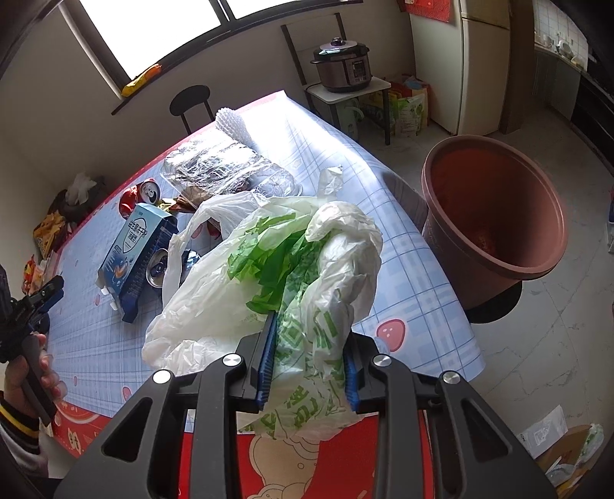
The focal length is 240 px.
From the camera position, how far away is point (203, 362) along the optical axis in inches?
4.05

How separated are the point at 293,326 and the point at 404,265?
11.3 cm

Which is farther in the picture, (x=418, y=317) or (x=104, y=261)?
(x=104, y=261)

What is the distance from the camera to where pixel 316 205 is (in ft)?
0.419

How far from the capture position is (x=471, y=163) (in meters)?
0.321

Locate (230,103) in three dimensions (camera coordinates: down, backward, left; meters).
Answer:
(-0.886, -1.127, 0.440)

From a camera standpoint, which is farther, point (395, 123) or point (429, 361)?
point (395, 123)

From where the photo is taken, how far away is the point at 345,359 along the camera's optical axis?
0.276ft

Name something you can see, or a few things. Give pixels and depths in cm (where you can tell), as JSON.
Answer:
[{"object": "large brown bin", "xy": [495, 215], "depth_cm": 35.8}, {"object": "stand", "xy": [349, 93], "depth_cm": 95.9}, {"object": "clear plastic tray", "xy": [226, 169]}]

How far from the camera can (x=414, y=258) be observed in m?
0.172

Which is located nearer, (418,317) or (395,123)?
(418,317)

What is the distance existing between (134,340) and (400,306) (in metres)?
0.344

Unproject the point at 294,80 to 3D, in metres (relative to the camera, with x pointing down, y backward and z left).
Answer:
(-1.057, -1.140, 0.067)

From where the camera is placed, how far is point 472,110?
94.5 cm

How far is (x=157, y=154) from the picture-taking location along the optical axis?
3.805 feet

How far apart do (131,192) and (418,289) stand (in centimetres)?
53.7

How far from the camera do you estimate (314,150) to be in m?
0.288

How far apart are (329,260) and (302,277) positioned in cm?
1.9
